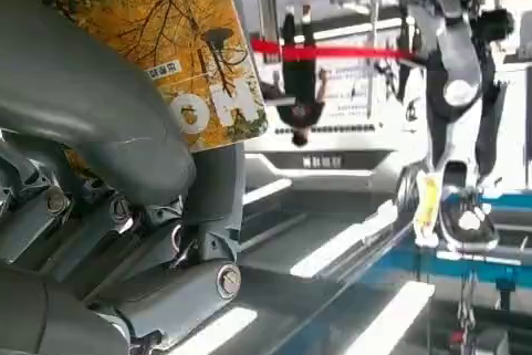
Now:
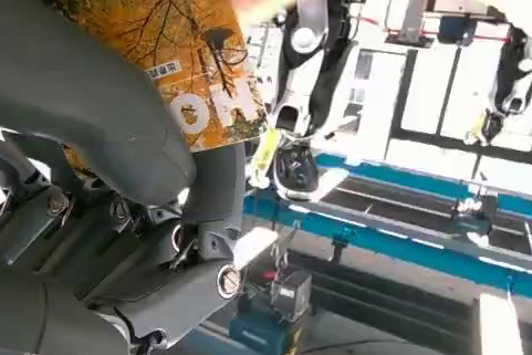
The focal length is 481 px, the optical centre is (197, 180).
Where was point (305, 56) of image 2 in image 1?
[462, 109]
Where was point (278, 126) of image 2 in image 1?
[445, 181]
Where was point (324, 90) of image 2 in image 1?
[484, 136]
